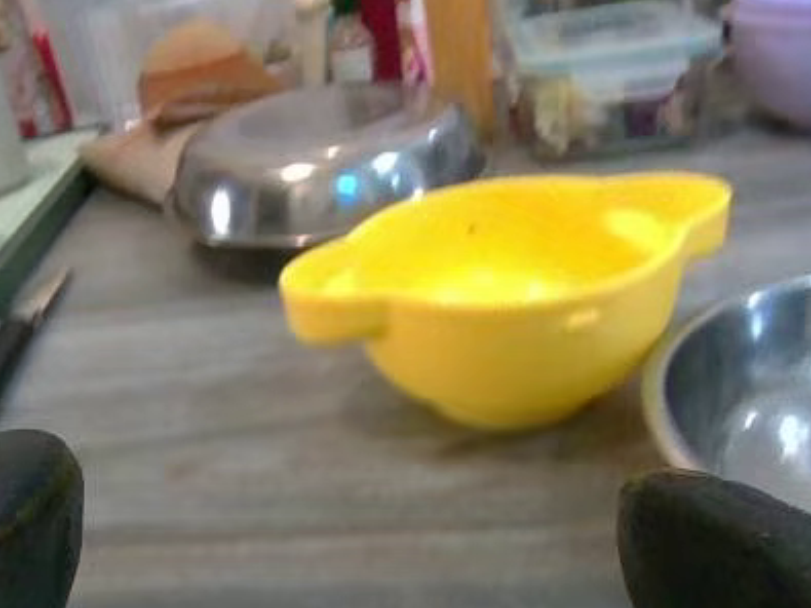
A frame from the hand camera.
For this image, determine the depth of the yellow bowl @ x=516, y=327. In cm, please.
~22.3 cm
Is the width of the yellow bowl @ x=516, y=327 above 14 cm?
no
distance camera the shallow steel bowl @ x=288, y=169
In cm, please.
~38.6 cm
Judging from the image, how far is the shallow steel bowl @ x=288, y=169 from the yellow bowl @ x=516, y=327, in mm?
~199 mm
